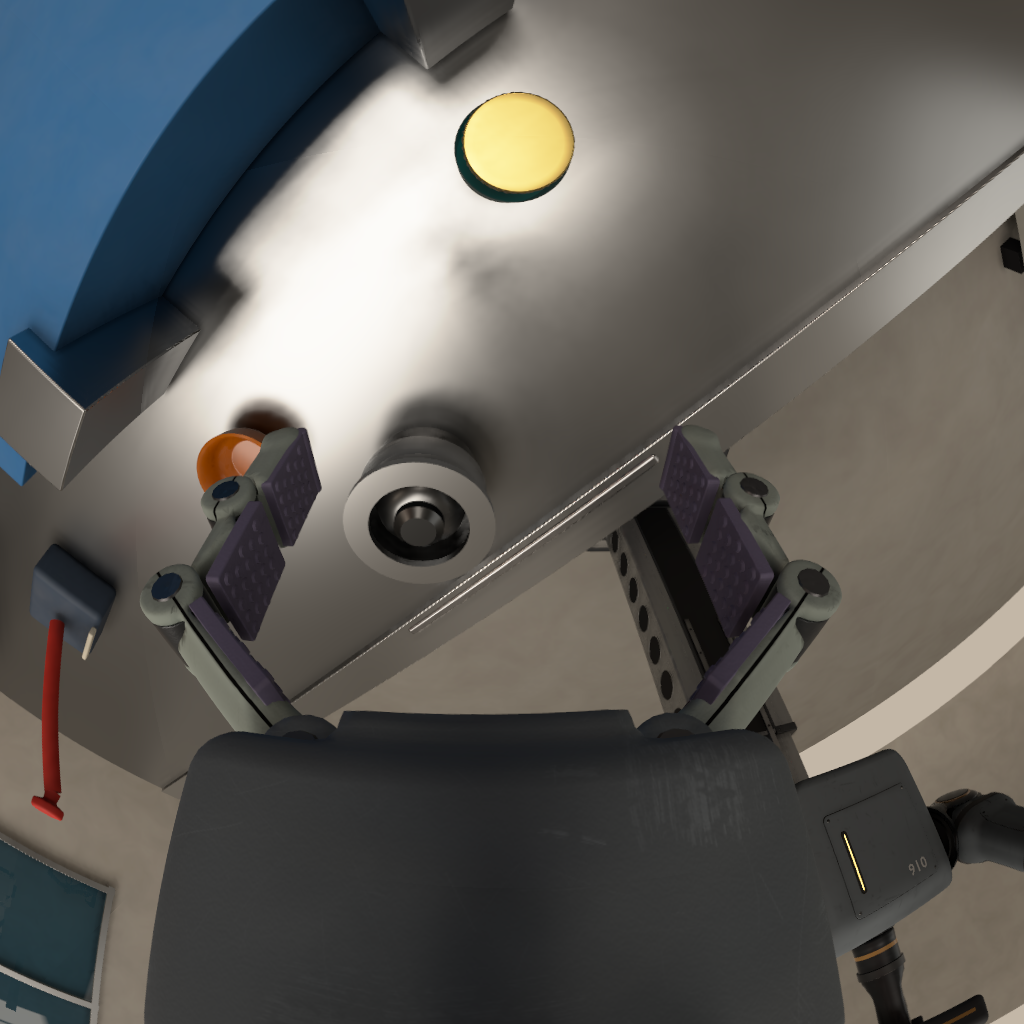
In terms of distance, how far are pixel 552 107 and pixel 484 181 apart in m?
0.06

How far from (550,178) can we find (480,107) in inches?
2.23

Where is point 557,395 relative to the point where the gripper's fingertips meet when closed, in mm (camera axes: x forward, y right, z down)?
(256, 45, -81)

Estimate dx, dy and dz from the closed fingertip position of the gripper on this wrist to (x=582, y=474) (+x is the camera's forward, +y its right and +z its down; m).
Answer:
(0.306, 0.073, -0.018)

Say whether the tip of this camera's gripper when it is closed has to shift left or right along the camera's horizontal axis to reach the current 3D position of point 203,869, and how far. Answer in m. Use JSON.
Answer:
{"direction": "left", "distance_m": 0.026}

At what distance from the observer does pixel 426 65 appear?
0.22m

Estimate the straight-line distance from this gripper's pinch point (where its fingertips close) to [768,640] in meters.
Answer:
0.09

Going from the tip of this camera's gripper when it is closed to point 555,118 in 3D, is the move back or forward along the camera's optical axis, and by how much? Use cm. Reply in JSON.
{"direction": "forward", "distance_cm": 5.7}

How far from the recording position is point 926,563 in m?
1.99

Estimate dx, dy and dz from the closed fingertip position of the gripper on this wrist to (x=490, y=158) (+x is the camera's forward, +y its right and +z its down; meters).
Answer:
(0.070, -0.005, -0.173)

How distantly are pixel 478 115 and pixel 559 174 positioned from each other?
0.184 feet

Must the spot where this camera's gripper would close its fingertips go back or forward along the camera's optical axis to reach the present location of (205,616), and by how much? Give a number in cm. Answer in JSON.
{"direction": "back", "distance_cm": 6.2}

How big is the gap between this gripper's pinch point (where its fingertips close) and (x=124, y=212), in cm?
24.9

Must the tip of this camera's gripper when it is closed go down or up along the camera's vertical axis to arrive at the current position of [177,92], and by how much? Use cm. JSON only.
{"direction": "up", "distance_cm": 18.2}

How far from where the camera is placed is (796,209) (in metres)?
0.30

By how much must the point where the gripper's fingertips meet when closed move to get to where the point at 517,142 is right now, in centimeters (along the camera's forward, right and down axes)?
(6.5, 0.9, -18.1)

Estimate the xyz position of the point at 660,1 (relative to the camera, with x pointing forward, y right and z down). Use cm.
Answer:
(19.5, 11.0, -37.7)

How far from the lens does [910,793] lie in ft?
1.30

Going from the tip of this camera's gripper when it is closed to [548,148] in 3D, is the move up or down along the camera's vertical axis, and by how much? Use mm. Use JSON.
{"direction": "up", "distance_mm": 180}

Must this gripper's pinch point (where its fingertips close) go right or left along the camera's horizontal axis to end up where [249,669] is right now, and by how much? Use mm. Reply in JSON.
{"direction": "left", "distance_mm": 37}
